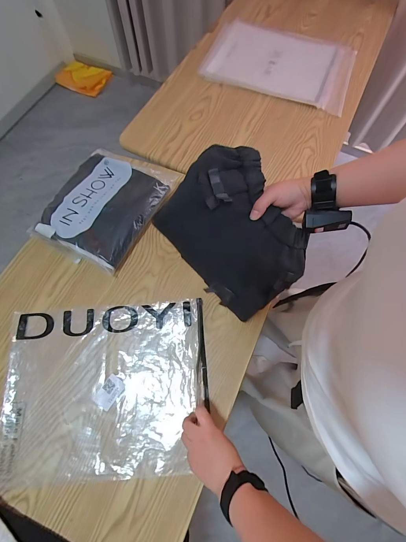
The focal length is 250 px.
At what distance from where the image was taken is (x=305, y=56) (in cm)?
88.0

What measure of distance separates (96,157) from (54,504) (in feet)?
2.414

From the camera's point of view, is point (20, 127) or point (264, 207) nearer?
point (264, 207)

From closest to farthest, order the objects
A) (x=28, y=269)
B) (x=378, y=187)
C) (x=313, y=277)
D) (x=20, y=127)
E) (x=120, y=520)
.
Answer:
(x=378, y=187) < (x=120, y=520) < (x=28, y=269) < (x=313, y=277) < (x=20, y=127)

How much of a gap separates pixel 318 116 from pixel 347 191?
552mm

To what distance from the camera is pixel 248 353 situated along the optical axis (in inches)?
21.52

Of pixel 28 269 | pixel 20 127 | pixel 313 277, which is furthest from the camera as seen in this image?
pixel 20 127

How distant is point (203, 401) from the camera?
0.499 m

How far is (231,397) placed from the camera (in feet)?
1.663

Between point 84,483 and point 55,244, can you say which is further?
point 55,244

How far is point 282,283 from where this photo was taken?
47.0 centimetres

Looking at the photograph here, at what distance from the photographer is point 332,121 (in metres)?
0.787

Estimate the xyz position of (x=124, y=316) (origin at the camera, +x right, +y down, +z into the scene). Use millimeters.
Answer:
(-172, 101, 551)

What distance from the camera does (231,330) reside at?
55.7 cm

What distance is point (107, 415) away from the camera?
483mm

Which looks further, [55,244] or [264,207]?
[55,244]

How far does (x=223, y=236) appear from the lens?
40.7 centimetres

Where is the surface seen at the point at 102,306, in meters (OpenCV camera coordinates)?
(-0.225, 0.078, 0.557)

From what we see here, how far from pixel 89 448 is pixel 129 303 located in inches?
10.99

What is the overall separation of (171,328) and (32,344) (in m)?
0.293

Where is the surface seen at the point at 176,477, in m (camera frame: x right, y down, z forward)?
(-0.047, 0.374, 0.454)

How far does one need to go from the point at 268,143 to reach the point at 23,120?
5.952 ft

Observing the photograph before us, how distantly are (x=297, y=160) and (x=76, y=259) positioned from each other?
65.5 centimetres
